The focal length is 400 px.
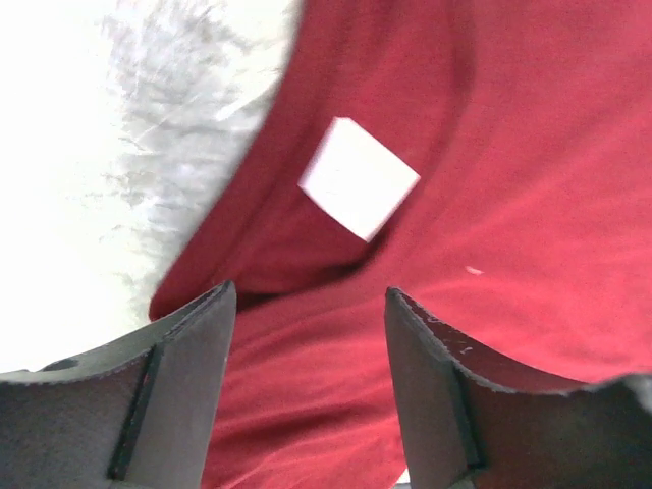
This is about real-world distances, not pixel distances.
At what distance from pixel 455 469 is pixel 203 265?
12.6 cm

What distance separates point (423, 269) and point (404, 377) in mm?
105

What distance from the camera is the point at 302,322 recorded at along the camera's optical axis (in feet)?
0.660

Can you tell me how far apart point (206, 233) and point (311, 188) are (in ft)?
0.151

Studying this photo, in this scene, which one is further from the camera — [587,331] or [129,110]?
[587,331]

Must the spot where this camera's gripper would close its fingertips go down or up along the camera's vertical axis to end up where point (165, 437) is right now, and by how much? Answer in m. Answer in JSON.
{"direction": "down", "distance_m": 0.025}

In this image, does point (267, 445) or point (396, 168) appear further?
point (267, 445)

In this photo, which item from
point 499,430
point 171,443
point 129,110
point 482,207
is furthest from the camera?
point 482,207

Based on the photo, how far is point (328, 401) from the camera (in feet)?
0.812

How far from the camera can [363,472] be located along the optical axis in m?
0.319

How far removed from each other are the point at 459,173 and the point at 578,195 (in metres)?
0.095

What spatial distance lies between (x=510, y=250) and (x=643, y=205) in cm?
11.2

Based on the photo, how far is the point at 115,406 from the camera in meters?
0.067

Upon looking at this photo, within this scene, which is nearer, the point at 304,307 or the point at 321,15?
the point at 321,15

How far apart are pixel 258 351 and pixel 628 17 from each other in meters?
0.225

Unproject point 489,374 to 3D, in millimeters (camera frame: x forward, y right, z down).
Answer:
(71, 30, 23)

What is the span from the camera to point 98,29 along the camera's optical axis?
0.111 m

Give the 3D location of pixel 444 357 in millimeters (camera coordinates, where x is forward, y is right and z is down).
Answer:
(83, 25, 23)

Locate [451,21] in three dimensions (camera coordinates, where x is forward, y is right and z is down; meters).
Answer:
(0.145, 0.047, -0.082)

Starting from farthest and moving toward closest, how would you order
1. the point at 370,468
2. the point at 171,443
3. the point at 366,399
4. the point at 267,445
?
the point at 370,468, the point at 366,399, the point at 267,445, the point at 171,443

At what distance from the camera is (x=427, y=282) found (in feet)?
0.709

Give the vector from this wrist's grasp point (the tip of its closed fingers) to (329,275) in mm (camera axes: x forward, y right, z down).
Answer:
(41, 8, -4)

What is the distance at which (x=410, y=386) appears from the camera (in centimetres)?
10.7

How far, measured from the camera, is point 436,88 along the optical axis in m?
0.158

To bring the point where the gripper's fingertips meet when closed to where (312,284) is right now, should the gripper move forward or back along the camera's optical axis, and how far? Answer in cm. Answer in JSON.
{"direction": "forward", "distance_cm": 4.1}

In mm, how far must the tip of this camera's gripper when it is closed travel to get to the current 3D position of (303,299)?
42

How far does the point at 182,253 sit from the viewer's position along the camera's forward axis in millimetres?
163
